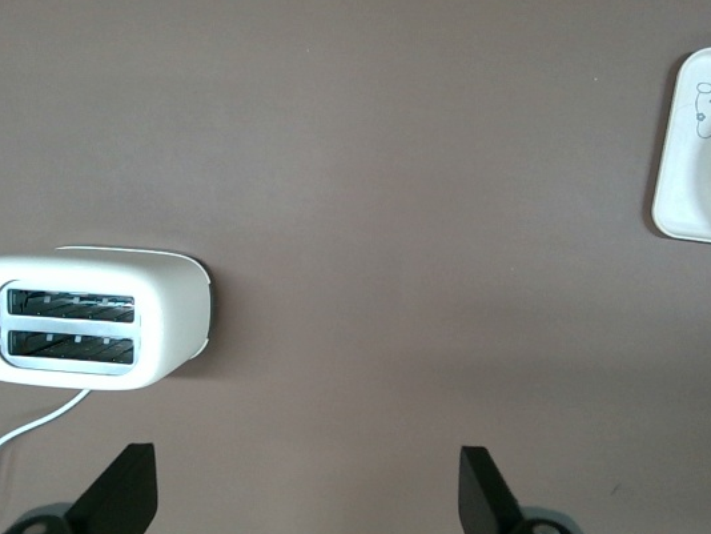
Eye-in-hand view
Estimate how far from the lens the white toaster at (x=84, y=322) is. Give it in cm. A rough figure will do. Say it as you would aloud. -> Fifty centimetres.
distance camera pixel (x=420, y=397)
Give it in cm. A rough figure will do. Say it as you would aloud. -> Sixty-five centimetres.
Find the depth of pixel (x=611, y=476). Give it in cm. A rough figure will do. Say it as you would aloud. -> Sixty-six centimetres.
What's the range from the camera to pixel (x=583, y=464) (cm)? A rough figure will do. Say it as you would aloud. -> Sixty-six centimetres.
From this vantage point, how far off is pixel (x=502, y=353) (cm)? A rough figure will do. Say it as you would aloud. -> Sixty-five centimetres.
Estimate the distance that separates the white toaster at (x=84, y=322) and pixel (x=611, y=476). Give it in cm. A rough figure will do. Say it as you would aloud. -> Sixty-five centimetres.
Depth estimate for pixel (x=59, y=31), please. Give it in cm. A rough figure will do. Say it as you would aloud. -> Sixty-three centimetres.
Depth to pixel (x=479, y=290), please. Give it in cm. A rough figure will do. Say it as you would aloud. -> Sixty-five centimetres.
